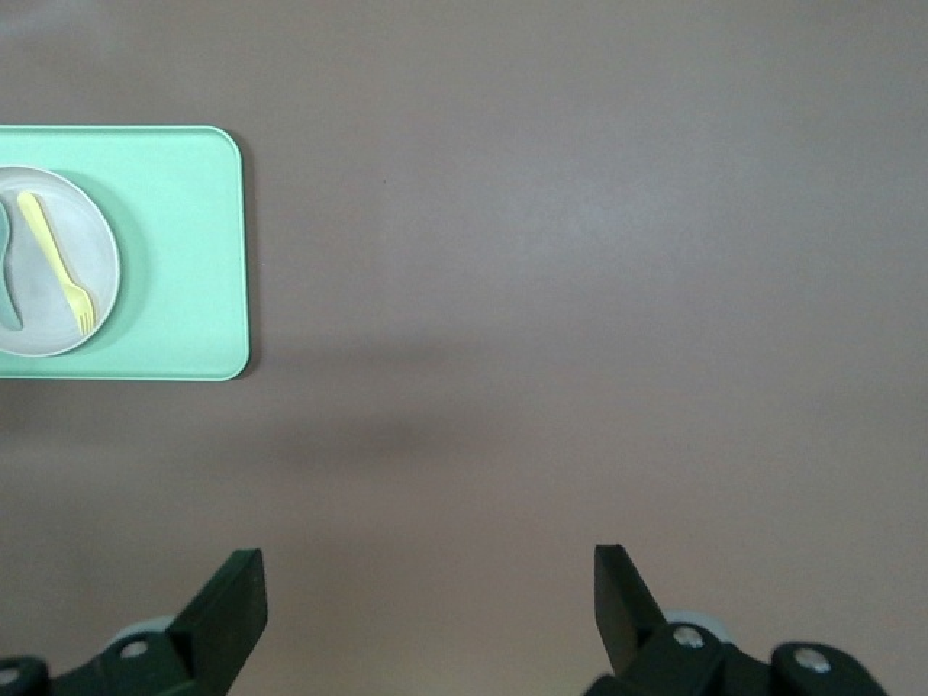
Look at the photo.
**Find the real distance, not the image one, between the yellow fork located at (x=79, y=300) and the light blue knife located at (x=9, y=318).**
0.083 meters

